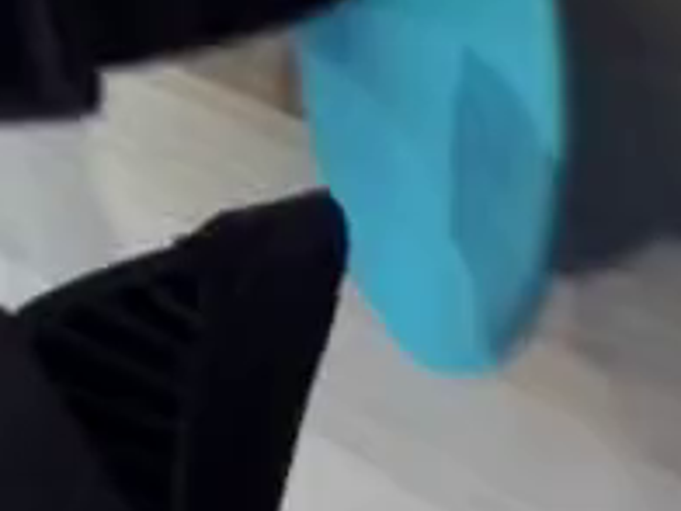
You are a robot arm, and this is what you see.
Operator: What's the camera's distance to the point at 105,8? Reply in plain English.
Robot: Depth: 23.6 centimetres.
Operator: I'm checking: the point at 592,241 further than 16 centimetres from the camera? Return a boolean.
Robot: True
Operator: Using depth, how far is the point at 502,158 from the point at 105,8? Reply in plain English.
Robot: It comes to 7.5 centimetres.
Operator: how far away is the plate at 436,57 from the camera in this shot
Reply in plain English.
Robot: Around 23.8 centimetres.
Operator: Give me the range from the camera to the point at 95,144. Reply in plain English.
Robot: The point at 95,144 sits about 37.0 centimetres away.
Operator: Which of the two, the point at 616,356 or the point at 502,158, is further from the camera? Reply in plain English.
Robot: My answer is the point at 616,356.
